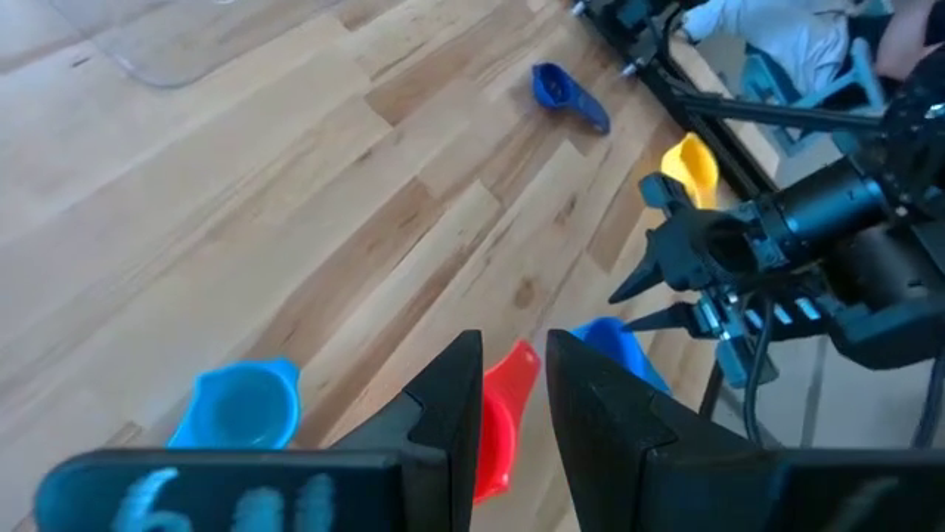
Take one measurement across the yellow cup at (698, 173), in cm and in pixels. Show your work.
Actual size ≈ 7.7 cm
Opposite edges: (673, 148), (715, 189)
Size in pixels = sqrt((715 - 673)^2 + (189 - 148)^2) = 59 px
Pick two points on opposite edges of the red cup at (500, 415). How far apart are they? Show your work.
Actual size ≈ 12.1 cm
Opposite edges: (479, 501), (520, 340)
Size in pixels = sqrt((520 - 479)^2 + (501 - 340)^2) = 166 px
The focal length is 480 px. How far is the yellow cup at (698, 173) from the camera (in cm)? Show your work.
Depth = focal length * actual size / size in pixels = 480 * 7.7 / 59 = 62.6 cm
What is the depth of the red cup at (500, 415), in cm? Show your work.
Depth = focal length * actual size / size in pixels = 480 * 12.1 / 166 = 35.0 cm
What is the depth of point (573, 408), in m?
0.084
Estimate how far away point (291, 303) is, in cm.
35.2
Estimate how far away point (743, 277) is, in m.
0.312
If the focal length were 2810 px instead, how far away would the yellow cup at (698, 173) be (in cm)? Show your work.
Depth = focal length * actual size / size in pixels = 2810 * 7.7 / 59 = 366.7 cm
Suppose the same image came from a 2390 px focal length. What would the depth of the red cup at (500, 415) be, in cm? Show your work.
Depth = focal length * actual size / size in pixels = 2390 * 12.1 / 166 = 174.2 cm
